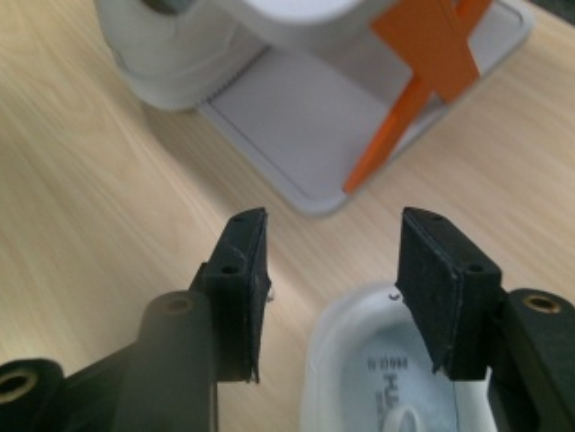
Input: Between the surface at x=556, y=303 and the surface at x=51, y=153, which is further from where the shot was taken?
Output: The surface at x=51, y=153 is further away.
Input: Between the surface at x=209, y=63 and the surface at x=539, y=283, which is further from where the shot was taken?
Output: The surface at x=209, y=63 is further away.
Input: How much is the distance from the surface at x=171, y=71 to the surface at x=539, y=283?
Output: My estimate is 28.7 centimetres.
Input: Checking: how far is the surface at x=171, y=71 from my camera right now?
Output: Around 27.7 centimetres.
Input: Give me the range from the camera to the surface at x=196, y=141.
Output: 31.5 centimetres.
